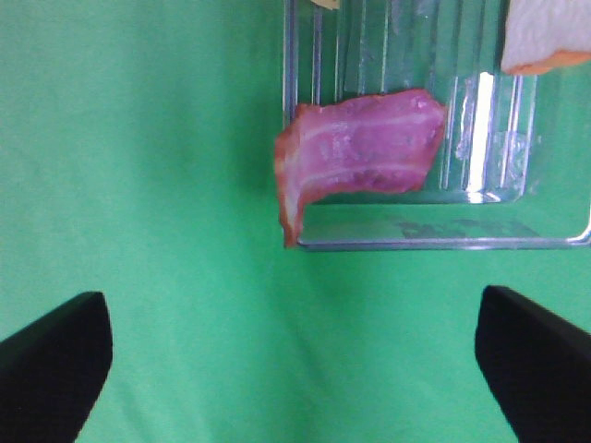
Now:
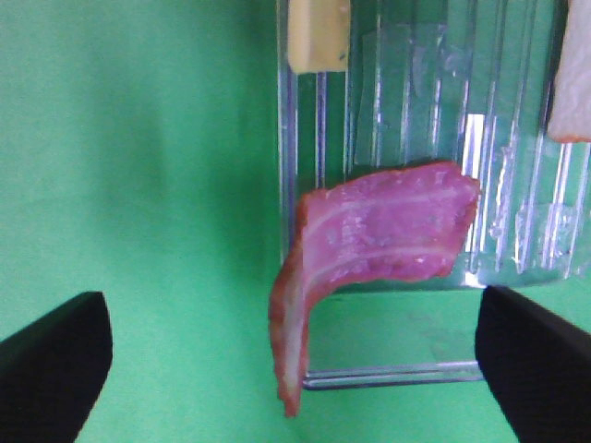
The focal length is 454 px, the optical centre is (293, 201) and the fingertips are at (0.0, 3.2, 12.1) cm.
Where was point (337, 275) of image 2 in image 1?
[328, 183]
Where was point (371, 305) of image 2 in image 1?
[357, 214]
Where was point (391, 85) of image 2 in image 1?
[375, 24]
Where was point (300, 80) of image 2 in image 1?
[301, 17]
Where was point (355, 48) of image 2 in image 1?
out of view
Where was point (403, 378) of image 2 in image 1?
[379, 246]
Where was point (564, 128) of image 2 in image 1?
[513, 60]
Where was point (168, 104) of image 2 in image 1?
[194, 32]
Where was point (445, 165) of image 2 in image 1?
[418, 92]
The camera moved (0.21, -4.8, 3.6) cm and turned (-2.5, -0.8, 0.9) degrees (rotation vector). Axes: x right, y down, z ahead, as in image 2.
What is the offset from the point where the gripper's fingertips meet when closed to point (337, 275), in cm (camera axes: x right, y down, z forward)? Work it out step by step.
In image 1: (328, 183)
Lens distortion: small
Corrected for the turn = (328, 183) rotated by (2.5, 0.8, -0.9) degrees = (334, 162)
Shift in y = 162 - 275 = -113 px
Pixels from centre = 162 - 201 = -39 px
Depth = (focal length * move down - pixels from centre * move ahead) / shift = (454 * (-4.8) - (-39) * 3.6) / (-113) = (-2179.2 - (-140.4)) / (-113) = -2038.8 / (-113) = 18.0 cm
Right of the camera = (x - centre x) * depth / focal length = (337 - 293) * 18.0 / 454 = 1.7 cm
Down from the camera = (y - centre y) * depth / focal length = (275 - 201) * 18.0 / 454 = 2.9 cm
Offset = (right, down, depth) - fingertips = (1.7, 2.9, 18.0) - (0.0, 3.2, 12.1) = (1.7, -0.3, 5.9) cm
Would the fingertips close on that exact spot? no
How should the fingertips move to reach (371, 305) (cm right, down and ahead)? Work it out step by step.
In image 1: (357, 214)
Lens distortion: small
Corrected for the turn = (357, 214) rotated by (2.5, 0.8, -0.9) degrees = (364, 193)
Shift in y = 193 - 305 = -112 px
Pixels from centre = 193 - 201 = -8 px
Depth = (focal length * move down - pixels from centre * move ahead) / shift = (454 * (-4.8) - (-8) * 3.6) / (-112) = (-2179.2 - (-28.8)) / (-112) = -2150.4 / (-112) = 19.2 cm
Right of the camera = (x - centre x) * depth / focal length = (371 - 293) * 19.2 / 454 = 3.3 cm
Down from the camera = (y - centre y) * depth / focal length = (305 - 201) * 19.2 / 454 = 4.4 cm
Offset = (right, down, depth) - fingertips = (3.3, 4.4, 19.2) - (0.0, 3.2, 12.1) = (3.3, 1.2, 7.1) cm
Would the fingertips close on that exact spot? no
